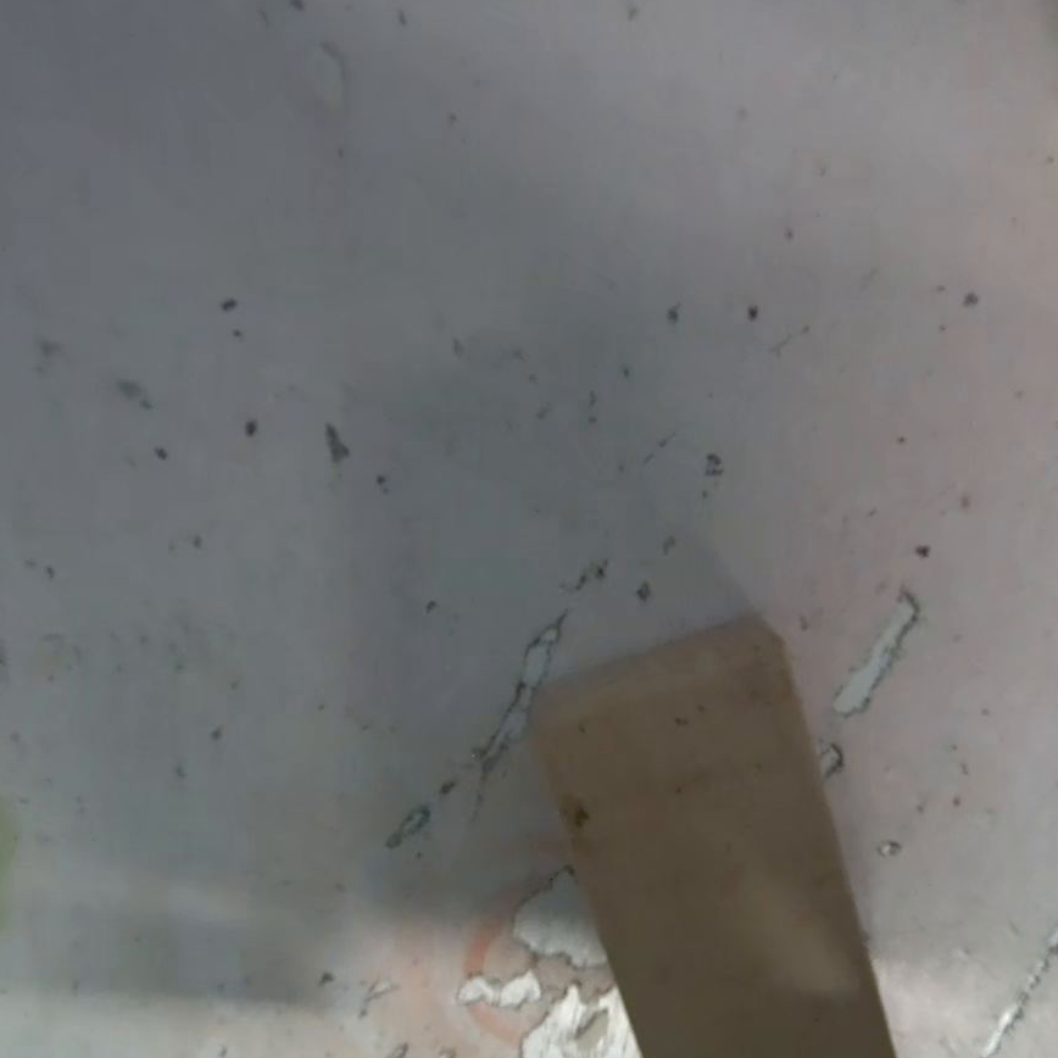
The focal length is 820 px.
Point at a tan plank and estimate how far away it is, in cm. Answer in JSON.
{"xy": [735, 969], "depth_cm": 9.6}
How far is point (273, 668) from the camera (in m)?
0.10
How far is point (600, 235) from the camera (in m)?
0.09
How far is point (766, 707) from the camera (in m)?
0.09
